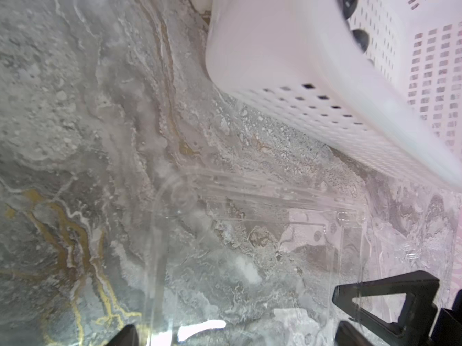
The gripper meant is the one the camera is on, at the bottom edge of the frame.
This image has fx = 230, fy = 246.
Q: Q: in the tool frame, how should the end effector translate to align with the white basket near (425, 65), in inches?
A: right by 9.3 inches, up by 4.0 inches
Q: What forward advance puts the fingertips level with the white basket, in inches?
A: around 10.7 inches
